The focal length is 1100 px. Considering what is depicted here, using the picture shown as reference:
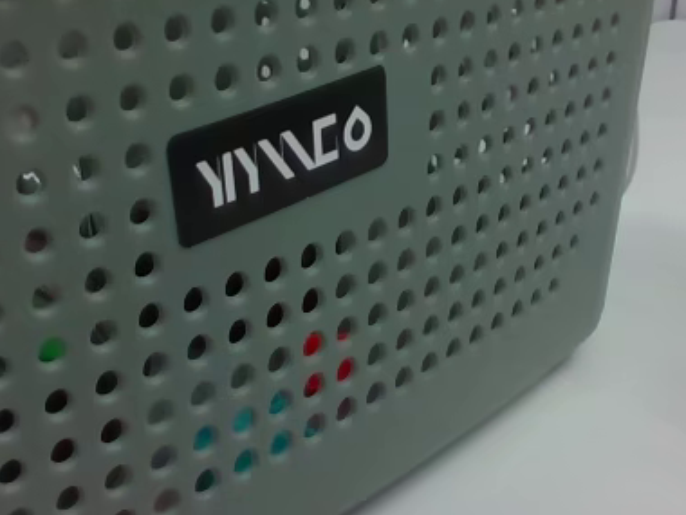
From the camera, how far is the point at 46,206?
0.180 m

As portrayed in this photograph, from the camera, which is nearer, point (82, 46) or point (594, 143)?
point (82, 46)

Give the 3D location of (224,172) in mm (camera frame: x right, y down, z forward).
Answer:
(-22, -16, 204)

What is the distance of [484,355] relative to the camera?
29.4 centimetres

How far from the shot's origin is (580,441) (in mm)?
314

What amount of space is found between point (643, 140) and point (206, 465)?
41.8 cm

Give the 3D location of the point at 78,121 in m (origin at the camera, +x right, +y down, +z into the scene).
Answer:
(-0.043, -0.022, 0.180)

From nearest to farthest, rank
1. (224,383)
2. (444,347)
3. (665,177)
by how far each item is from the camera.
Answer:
1. (224,383)
2. (444,347)
3. (665,177)

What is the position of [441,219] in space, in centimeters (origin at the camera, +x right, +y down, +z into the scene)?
(2.3, -0.9, 26.0)

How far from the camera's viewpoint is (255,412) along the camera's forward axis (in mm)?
229

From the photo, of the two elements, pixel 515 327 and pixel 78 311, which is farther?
pixel 515 327

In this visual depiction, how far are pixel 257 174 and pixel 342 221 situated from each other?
29 millimetres

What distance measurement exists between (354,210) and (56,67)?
0.262 ft

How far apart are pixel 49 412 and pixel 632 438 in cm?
18.2

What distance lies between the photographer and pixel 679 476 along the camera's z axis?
299 mm

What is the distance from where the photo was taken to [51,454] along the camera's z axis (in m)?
0.198

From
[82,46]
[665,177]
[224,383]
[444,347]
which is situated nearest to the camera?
[82,46]

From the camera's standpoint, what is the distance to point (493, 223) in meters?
0.280

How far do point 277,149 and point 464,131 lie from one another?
62mm

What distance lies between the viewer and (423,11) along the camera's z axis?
0.234 m

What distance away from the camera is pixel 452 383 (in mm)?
286

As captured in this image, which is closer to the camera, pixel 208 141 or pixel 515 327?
pixel 208 141

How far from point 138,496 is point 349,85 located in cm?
9.1
